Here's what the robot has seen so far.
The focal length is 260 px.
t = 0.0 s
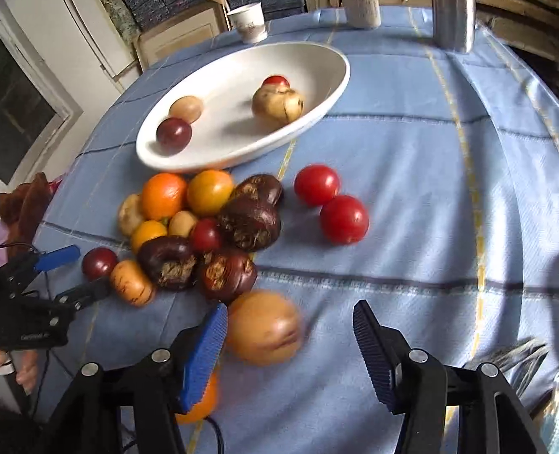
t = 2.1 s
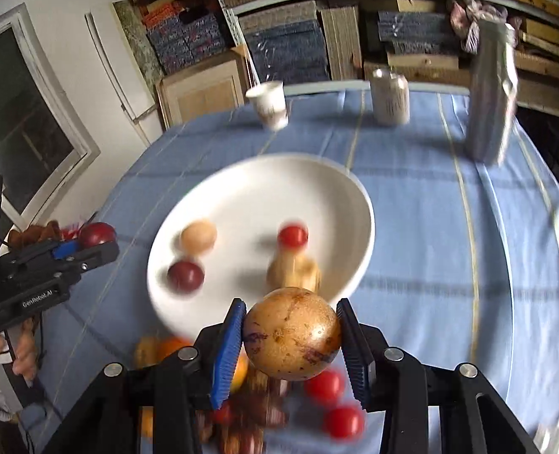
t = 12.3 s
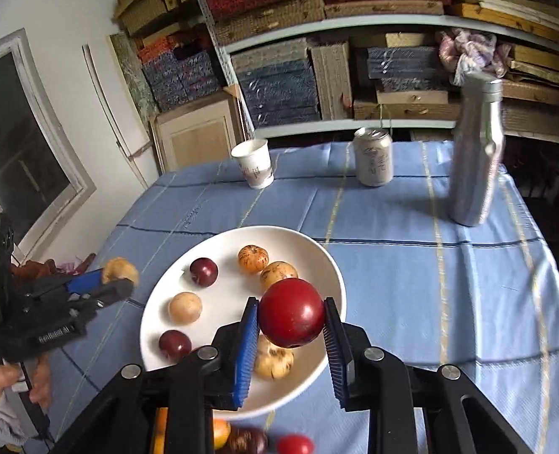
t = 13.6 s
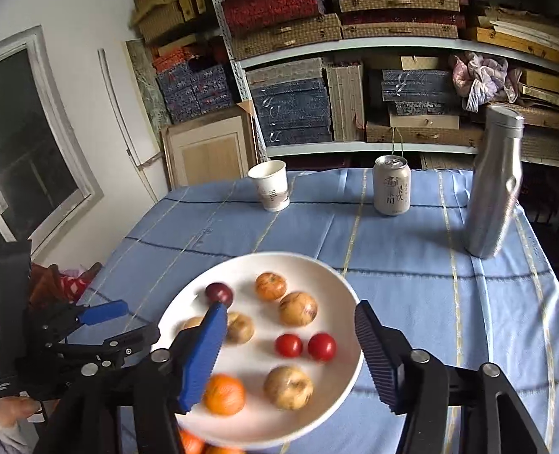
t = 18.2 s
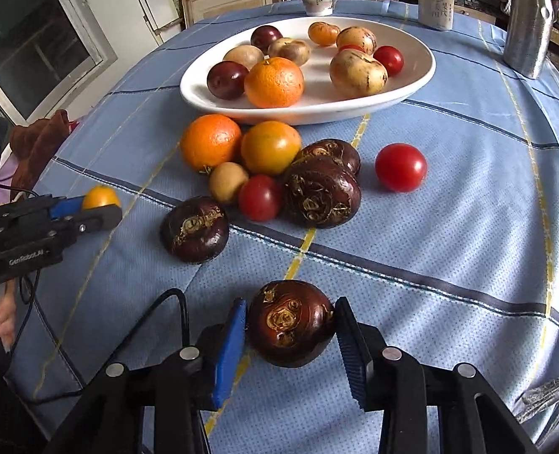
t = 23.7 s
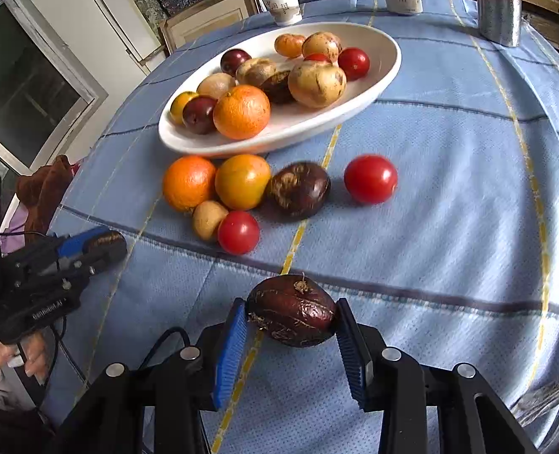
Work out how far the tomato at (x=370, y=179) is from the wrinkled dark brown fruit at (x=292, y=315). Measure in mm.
roughly 84 mm

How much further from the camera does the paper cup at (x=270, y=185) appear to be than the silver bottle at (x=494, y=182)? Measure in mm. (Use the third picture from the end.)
roughly 241 mm

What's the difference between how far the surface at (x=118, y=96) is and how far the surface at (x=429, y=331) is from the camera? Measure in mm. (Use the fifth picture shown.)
roughly 256 mm

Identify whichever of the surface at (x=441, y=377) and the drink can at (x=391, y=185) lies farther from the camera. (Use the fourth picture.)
the drink can at (x=391, y=185)

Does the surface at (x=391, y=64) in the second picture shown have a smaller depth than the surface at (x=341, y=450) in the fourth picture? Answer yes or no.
no

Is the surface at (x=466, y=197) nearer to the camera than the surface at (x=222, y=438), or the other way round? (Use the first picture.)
the surface at (x=222, y=438)

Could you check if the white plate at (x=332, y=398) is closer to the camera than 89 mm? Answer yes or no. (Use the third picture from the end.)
no

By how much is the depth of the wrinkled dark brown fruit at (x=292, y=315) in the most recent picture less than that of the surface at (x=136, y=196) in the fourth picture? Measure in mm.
1304 mm

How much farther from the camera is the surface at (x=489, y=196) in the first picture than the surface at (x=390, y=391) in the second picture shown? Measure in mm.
82 mm

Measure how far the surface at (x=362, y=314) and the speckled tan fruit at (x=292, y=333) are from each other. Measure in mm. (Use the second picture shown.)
roughly 140 mm

